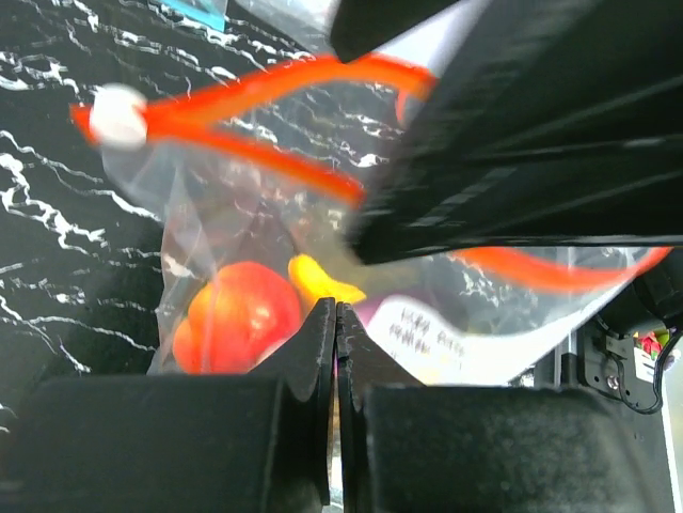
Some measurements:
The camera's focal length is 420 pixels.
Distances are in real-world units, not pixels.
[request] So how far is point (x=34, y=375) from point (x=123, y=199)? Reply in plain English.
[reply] About 15.5cm apart.
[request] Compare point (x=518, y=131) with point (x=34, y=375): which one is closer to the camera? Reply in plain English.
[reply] I'd say point (x=518, y=131).
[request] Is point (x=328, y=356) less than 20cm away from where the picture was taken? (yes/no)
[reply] Yes
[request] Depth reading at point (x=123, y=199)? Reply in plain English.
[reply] It's roughly 36.1cm from the lens.
